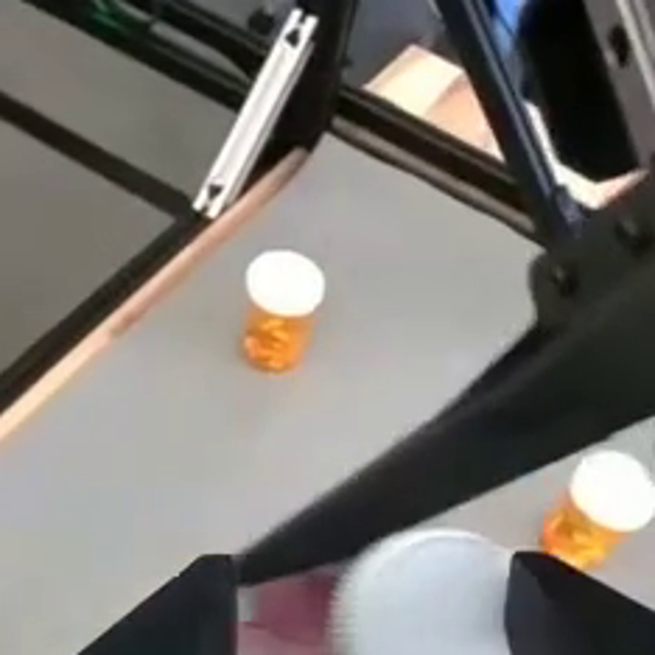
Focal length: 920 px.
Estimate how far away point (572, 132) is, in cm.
16.3
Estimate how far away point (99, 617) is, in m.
0.473
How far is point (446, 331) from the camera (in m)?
0.621
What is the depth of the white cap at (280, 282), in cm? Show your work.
Actual size ≈ 4.4 cm
Edge pixels: (247, 282), (323, 282)
Size in pixels = 323 − 247 = 76 px
Depth = focal length × actual size ÷ size in pixels = 920 × 4.4 ÷ 76 = 53.3 cm
